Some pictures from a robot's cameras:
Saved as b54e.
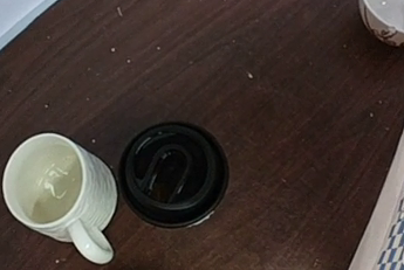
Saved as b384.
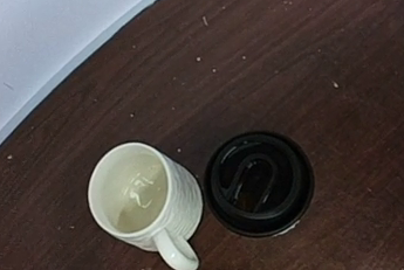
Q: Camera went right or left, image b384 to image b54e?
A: right
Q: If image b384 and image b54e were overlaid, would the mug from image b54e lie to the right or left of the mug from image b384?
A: left
